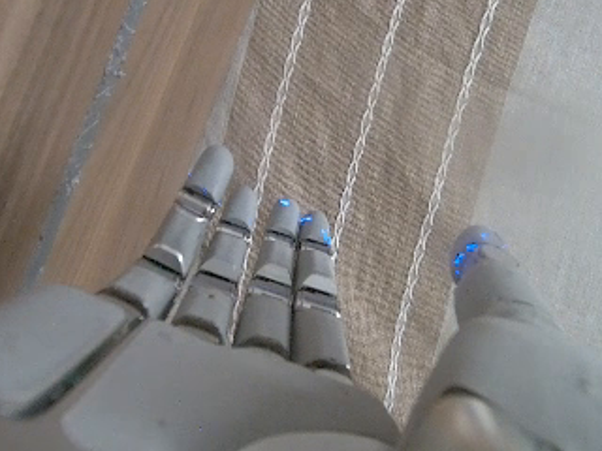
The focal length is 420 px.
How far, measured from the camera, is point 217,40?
39.7 cm

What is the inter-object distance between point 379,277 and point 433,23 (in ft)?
0.94

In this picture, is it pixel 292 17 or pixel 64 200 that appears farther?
pixel 292 17

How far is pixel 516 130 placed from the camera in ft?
1.68

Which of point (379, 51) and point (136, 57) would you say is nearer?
point (136, 57)

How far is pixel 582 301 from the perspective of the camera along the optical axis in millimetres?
509

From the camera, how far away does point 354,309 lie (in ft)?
1.65

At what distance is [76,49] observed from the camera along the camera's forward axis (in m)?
0.20

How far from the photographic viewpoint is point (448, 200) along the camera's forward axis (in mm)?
507

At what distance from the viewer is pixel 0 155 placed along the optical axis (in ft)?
0.60

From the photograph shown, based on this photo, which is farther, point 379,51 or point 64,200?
point 379,51

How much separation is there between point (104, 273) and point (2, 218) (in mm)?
187

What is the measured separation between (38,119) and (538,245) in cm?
51.8

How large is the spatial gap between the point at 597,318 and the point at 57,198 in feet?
1.90

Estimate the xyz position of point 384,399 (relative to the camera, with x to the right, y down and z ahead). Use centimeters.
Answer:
(10.2, 19.8, 50.6)

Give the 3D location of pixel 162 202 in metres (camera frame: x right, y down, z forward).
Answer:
(-0.151, -0.023, 0.460)

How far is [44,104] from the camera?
0.20m

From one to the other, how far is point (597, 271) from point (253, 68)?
0.47 metres

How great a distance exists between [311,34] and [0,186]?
0.40 meters

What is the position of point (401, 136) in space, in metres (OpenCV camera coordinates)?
(0.120, -0.097, 0.507)

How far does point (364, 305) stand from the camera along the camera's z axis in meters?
0.50
